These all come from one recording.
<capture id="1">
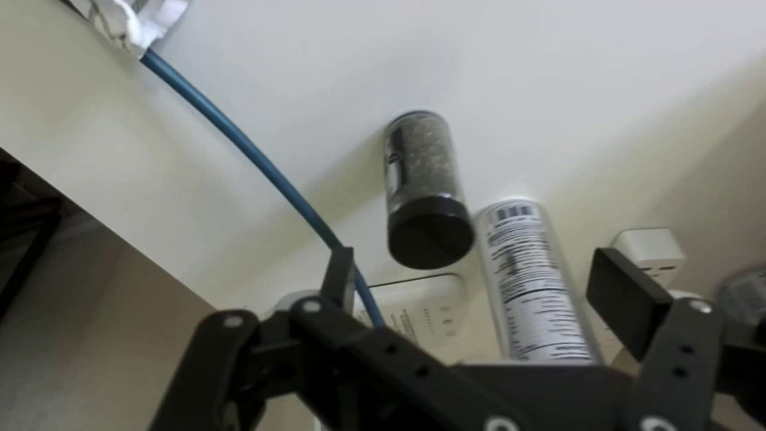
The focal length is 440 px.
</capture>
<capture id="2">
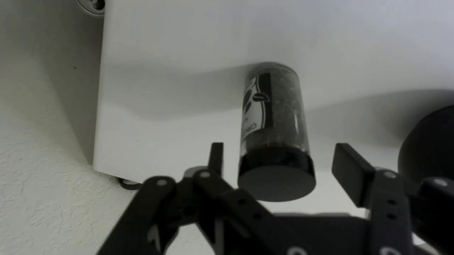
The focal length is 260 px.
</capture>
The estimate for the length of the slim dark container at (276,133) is 9.7 centimeters.
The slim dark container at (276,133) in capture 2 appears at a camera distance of 14.8 centimeters.
